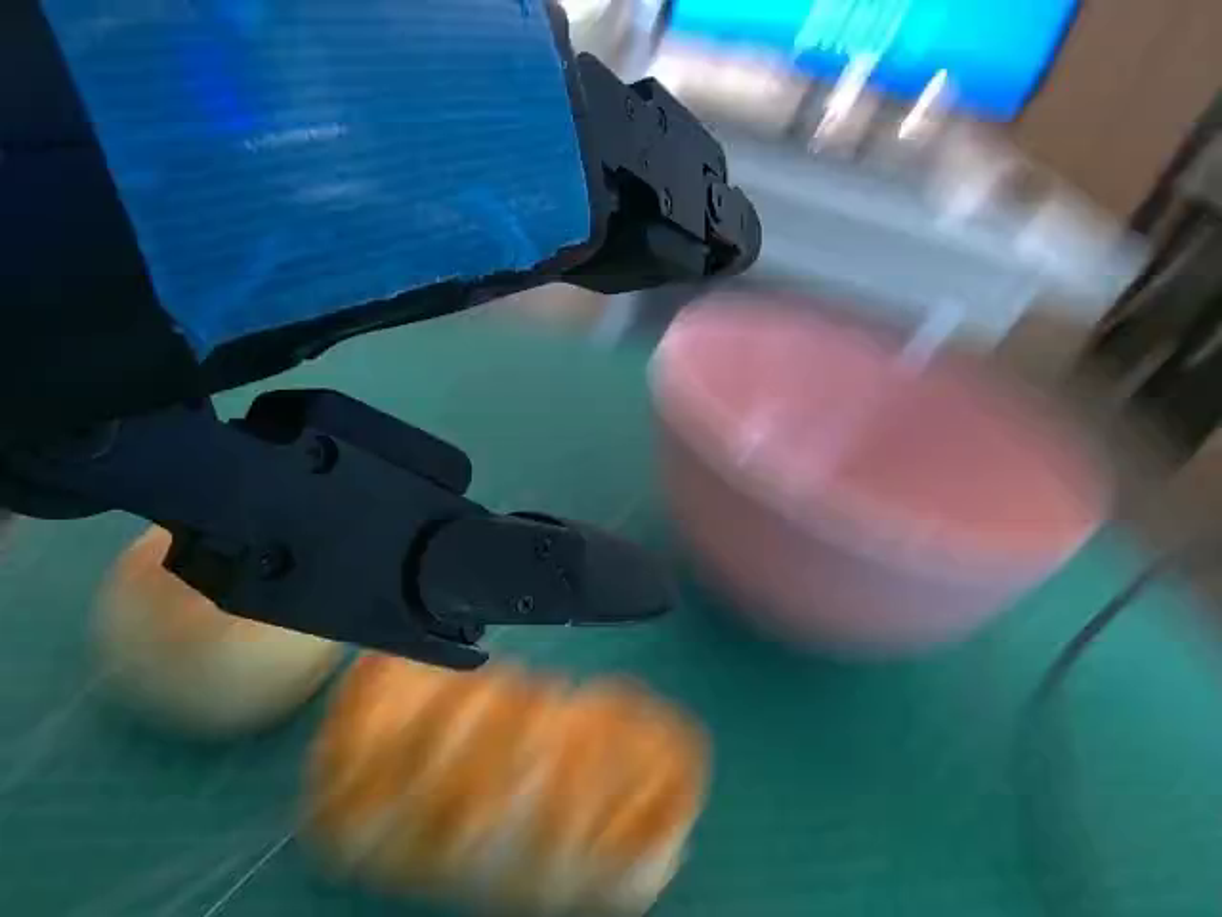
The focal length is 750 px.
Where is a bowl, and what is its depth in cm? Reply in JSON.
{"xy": [869, 488], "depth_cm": 40.2}
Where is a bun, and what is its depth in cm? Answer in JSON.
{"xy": [182, 640], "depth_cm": 21.2}
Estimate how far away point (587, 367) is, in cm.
51.1
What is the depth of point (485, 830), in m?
0.19
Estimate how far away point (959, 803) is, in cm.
29.2
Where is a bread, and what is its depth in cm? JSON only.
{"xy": [506, 784], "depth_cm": 19.0}
